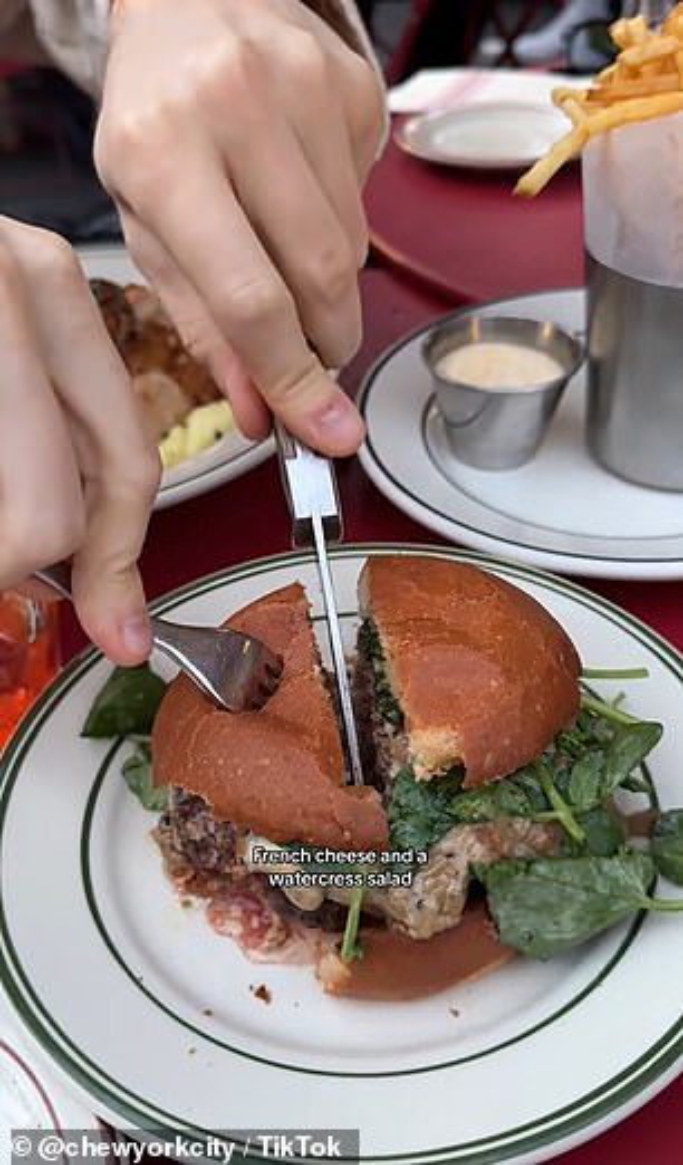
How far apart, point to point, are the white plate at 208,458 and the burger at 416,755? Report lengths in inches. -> 8.9
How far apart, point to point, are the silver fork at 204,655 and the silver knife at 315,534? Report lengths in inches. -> 2.1
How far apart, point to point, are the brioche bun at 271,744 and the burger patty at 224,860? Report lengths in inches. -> 1.6
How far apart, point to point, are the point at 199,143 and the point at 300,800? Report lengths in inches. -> 7.8
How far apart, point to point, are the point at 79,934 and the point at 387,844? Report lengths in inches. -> 3.8
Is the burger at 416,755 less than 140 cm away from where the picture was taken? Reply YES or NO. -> YES
